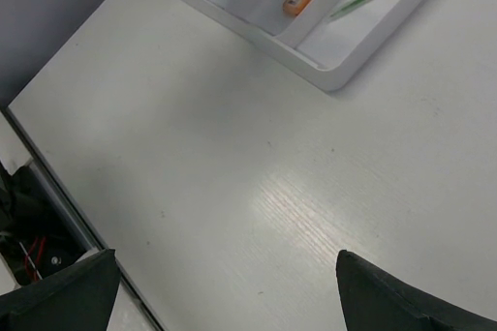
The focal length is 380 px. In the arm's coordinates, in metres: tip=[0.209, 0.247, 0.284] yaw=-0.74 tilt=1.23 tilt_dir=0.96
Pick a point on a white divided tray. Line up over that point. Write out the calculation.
White divided tray: at (326, 52)
Going straight down, the gripper lands at: (326, 311)
Offset right in the picture ≈ 0.023 m
Offset up in the picture ≈ 0.307 m
Picture right, in the arm's axes = (cos(yaw), sin(yaw)) = (cos(-0.74), sin(-0.74)) = (0.738, -0.674)
Picture up, in the arm's axes = (-sin(yaw), cos(yaw)) = (0.674, 0.738)
Move = offset right × picture right + offset up × picture up = 0.023 × (0.738, -0.674) + 0.307 × (0.674, 0.738) = (0.224, 0.211) m
Goal = tip + move = (0.209, 0.247) + (0.224, 0.211) = (0.433, 0.458) m
Distance to move = √(0.224² + 0.211²) = 0.308 m
Lined up already (within 0.02 m)? 0.308 ≥ 0.02, so no
